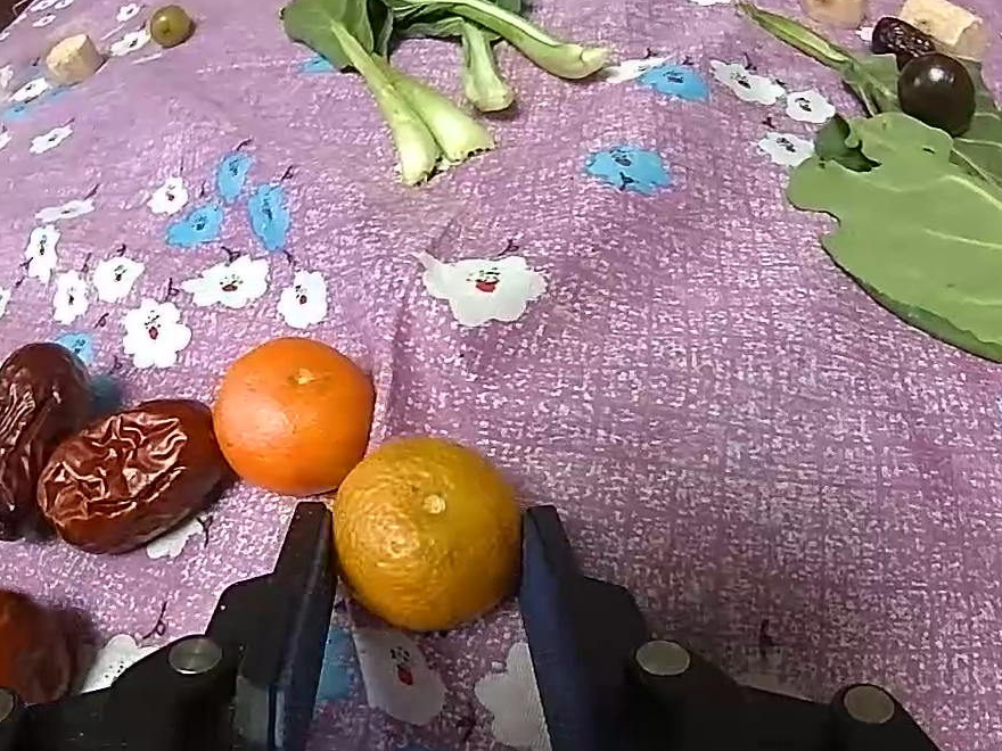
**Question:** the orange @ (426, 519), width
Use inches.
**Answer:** 1.2 in

